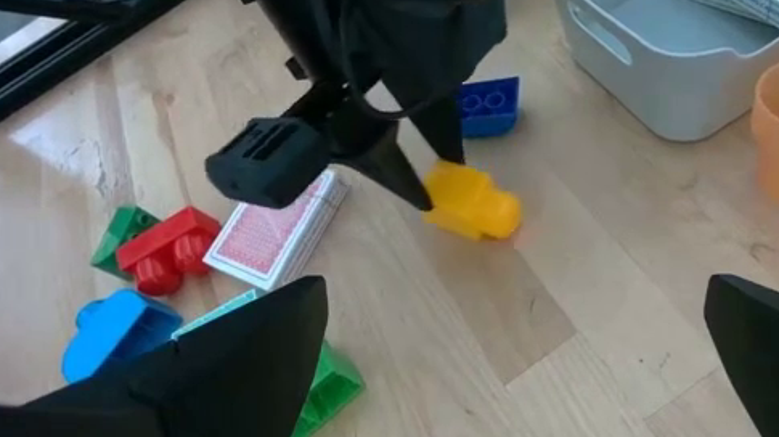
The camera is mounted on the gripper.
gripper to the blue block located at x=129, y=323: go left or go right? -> I'd say left.
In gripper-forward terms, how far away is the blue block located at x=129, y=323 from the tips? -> 18.2 cm in the pointing direction.
